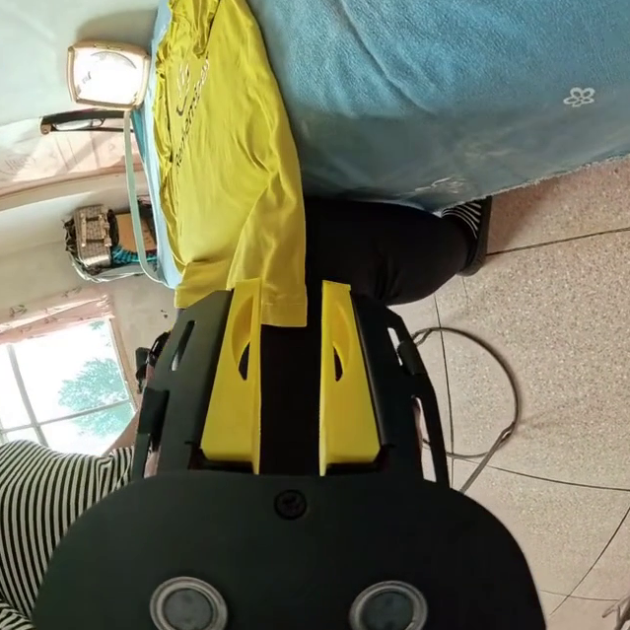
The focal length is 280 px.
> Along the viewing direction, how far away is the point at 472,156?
20 centimeters
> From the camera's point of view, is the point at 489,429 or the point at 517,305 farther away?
The point at 489,429
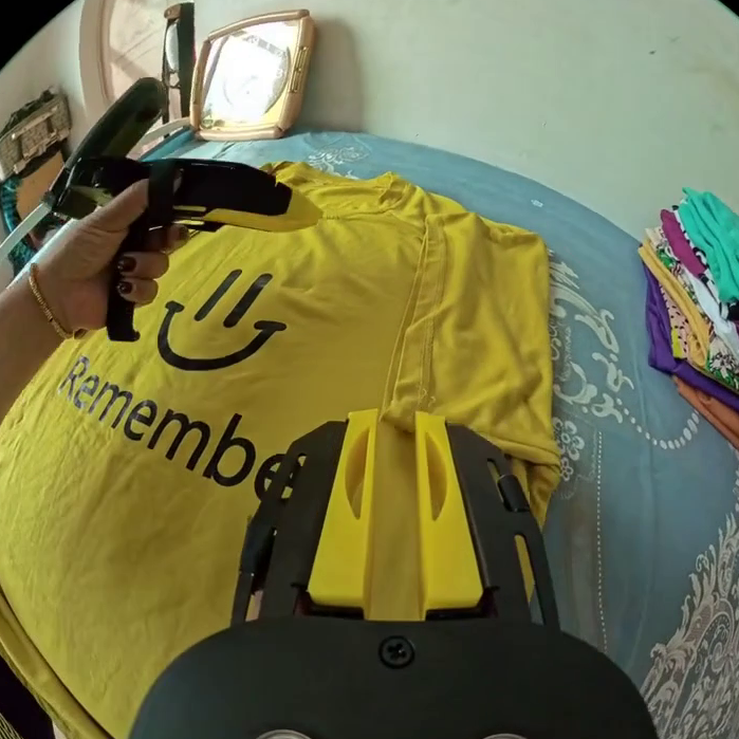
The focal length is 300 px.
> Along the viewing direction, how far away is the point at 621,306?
33 centimeters
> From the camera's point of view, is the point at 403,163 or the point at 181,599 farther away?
The point at 403,163
